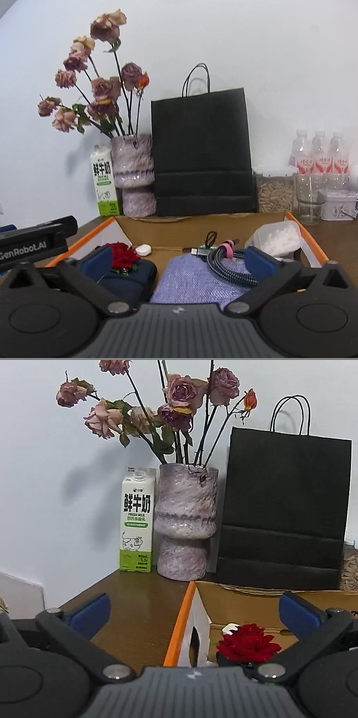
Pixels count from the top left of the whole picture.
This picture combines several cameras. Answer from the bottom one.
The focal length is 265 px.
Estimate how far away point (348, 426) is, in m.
0.540
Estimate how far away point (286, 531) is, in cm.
50.2
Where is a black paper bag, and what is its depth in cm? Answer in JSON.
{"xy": [286, 508], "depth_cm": 49.8}
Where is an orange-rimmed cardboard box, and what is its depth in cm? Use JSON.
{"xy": [182, 621], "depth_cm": 24.1}
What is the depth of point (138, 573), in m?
0.574
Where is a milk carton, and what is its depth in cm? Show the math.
Position in the image: (136, 522)
Edge pixels: (120, 519), (153, 520)
Apparent size = sqrt((153 - 120)^2 + (520 - 519)^2) = 33 px
True size: about 7.3 cm
Depth = focal length * true size / apparent size = 265 * 7.3 / 33 = 58.6 cm
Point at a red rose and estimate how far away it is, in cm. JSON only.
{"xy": [249, 642], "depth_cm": 21.5}
